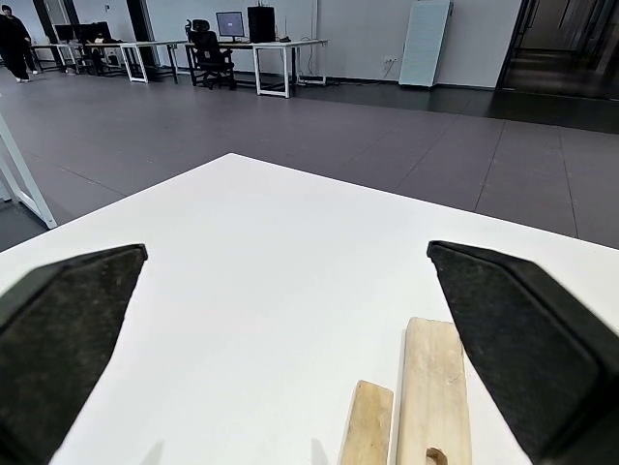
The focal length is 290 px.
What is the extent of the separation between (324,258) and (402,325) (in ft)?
0.407

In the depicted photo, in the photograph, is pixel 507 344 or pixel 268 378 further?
pixel 268 378

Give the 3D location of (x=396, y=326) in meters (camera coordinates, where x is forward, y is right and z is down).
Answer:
(0.265, 0.081, 0.075)

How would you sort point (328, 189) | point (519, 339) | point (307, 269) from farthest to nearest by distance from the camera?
1. point (328, 189)
2. point (307, 269)
3. point (519, 339)

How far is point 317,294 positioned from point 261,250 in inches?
4.17

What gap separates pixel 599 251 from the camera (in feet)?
1.170

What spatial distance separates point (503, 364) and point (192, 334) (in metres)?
0.247

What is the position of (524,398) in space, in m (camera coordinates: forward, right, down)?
(0.061, 0.045, 0.032)

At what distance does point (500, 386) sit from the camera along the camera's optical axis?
0.068 metres

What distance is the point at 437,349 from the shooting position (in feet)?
0.741

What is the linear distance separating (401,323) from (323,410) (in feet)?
0.354

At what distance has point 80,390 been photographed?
0.069 m

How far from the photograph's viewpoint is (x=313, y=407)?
8.09 inches

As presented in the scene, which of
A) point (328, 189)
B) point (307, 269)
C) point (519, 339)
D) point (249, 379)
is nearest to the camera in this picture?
point (519, 339)

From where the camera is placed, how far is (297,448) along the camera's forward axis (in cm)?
18.5

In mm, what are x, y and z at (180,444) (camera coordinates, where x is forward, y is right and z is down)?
(187, -80, 128)

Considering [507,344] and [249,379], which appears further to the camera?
[249,379]

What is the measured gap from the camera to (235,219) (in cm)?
43.4

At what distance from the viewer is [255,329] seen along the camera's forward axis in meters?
0.264

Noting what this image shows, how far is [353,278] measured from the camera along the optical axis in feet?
1.054

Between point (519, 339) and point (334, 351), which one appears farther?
point (334, 351)

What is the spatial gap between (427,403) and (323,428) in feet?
0.233

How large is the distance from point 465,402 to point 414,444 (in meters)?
0.045
